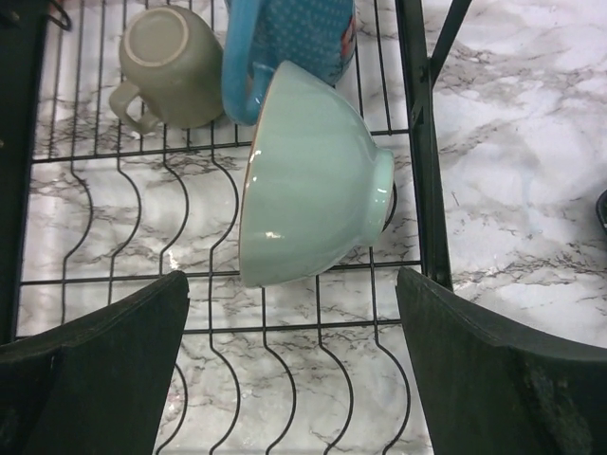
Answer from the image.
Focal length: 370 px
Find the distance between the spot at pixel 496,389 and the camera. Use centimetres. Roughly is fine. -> ~7 centimetres
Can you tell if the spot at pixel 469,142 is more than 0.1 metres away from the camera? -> yes
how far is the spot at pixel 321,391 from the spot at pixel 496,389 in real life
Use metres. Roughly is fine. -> ~0.20 metres
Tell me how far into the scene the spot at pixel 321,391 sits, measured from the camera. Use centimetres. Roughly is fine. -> ~25 centimetres
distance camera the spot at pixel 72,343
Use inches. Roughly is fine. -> ~3 inches
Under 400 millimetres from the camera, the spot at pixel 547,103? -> yes
